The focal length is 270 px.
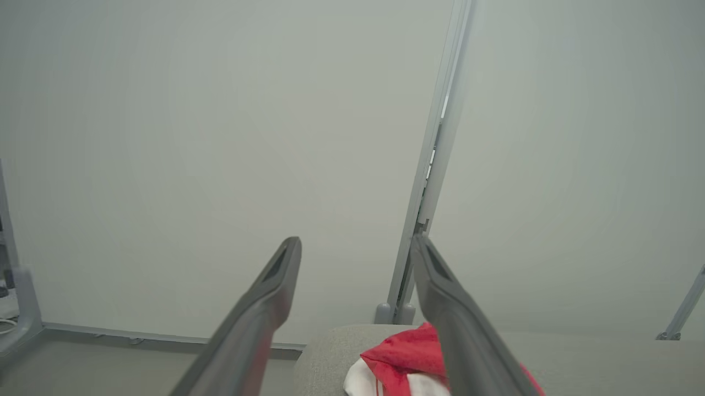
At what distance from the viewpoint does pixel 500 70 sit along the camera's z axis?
61.6cm

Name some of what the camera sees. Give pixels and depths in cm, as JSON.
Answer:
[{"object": "clothing", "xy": [407, 352], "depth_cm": 30.1}, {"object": "pale panel", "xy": [220, 138], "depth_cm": 61.1}]

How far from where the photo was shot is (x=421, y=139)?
0.660 meters

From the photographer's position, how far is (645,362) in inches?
18.02

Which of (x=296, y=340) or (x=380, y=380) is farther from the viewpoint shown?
(x=296, y=340)

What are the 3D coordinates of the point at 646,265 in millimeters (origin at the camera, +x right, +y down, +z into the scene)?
(945, 142, 823)

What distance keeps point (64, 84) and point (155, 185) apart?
26.9 cm

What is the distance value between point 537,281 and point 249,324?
956mm

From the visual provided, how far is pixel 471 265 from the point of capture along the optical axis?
0.775m

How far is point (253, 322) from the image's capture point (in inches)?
2.77

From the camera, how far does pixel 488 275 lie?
78.8 cm

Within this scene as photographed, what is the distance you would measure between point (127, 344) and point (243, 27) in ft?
3.005

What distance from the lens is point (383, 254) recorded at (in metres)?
0.742

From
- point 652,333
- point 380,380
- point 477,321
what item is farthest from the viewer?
point 652,333

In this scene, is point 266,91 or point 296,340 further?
point 296,340

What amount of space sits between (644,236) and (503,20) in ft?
2.536

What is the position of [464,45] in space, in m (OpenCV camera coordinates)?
(0.250, -0.392, 0.594)

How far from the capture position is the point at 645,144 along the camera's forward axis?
0.689 meters
